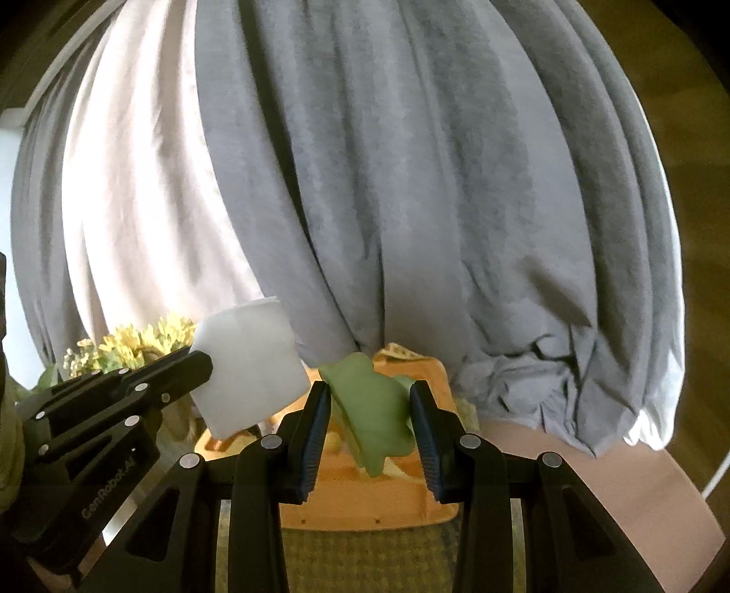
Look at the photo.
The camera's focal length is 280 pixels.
From this vantage point, how far off is the curtains at (388, 182)?
A. 678 mm
B. 326 mm
B
How far is the curtains at (388, 182) from the spot at pixel (314, 189)?
A. 96 mm
B. 232 mm
C. 362 mm
D. 149 mm
A
Estimate the distance from the camera to the spot at pixel (157, 230).
A. 220 mm
B. 368 mm
B
Which one is more in the foreground, the spot at pixel (346, 274) or the spot at pixel (314, 189)?
A. the spot at pixel (314, 189)
B. the spot at pixel (346, 274)
A
